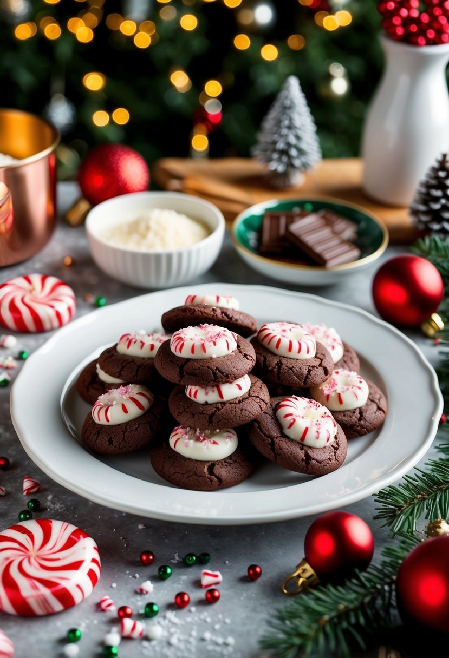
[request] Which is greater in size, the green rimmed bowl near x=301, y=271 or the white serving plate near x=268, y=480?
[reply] the white serving plate
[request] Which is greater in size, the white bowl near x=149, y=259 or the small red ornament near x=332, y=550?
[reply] the white bowl
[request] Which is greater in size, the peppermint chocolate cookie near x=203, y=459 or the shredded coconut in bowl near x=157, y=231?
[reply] the shredded coconut in bowl
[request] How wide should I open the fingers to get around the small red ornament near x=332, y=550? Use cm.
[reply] 3.4 cm
